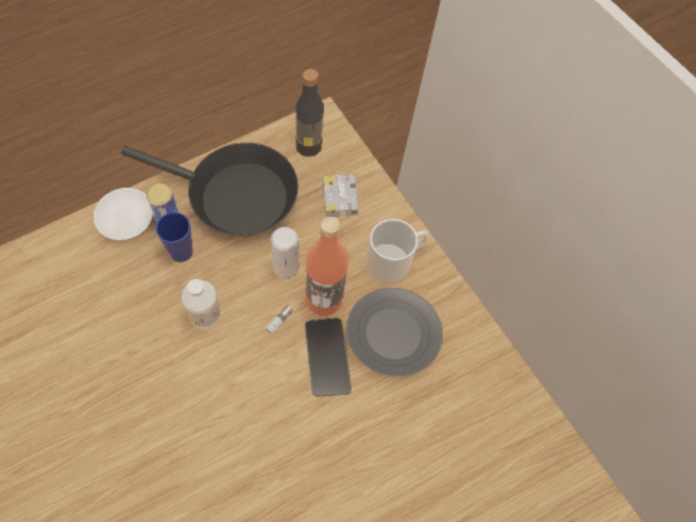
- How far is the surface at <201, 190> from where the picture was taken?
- 1.43 m
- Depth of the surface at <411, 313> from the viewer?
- 1.34 m
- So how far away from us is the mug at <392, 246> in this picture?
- 1.40 m
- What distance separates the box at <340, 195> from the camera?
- 1.43 m
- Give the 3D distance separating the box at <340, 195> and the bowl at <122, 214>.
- 0.48 m
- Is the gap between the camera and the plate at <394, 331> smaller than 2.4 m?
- yes
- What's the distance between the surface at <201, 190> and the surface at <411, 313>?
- 0.53 m
